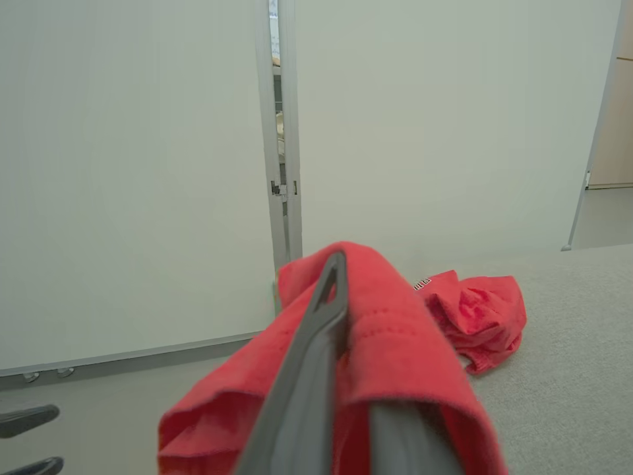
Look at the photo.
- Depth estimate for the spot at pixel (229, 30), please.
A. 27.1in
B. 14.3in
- A
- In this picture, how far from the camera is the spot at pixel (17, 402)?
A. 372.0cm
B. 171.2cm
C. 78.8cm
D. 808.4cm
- C
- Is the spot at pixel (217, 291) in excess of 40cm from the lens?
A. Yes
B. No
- A
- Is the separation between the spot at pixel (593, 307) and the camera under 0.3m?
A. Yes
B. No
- B
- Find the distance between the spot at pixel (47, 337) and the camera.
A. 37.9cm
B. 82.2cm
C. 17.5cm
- B
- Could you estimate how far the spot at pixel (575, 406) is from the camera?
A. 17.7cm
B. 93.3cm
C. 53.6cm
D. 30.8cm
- D
